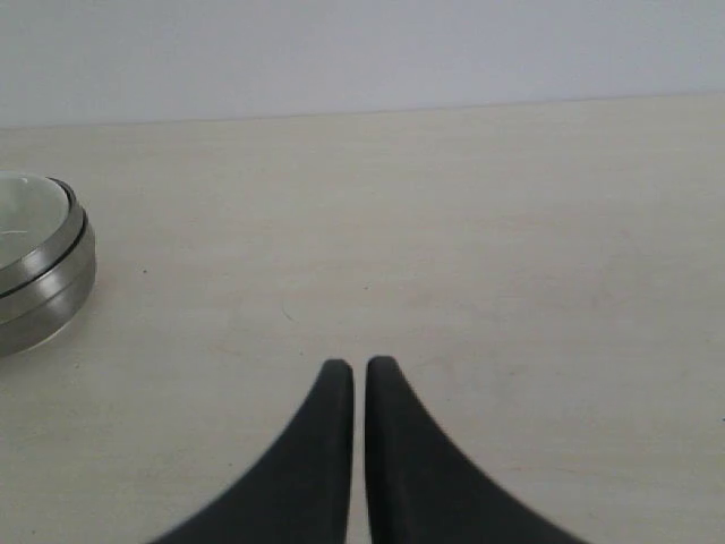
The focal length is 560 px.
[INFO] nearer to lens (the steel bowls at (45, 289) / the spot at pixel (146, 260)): the steel bowls at (45, 289)
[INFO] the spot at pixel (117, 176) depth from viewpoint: 59 cm
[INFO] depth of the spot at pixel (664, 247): 42 cm
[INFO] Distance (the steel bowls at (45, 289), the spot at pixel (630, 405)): 36 cm
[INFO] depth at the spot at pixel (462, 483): 7 cm
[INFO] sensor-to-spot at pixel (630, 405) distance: 31 cm
